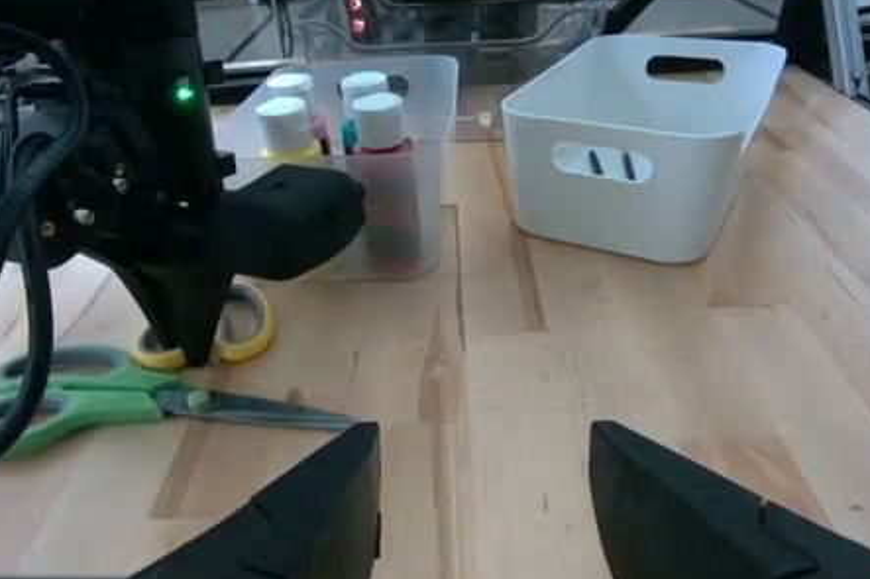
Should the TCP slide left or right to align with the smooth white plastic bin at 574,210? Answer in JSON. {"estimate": "right"}
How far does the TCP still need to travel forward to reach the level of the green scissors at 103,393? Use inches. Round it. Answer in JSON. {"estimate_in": 7}
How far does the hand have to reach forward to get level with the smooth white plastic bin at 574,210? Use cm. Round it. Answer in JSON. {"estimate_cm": 29}
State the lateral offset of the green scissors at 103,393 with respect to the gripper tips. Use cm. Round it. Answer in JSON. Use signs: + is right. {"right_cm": -17}
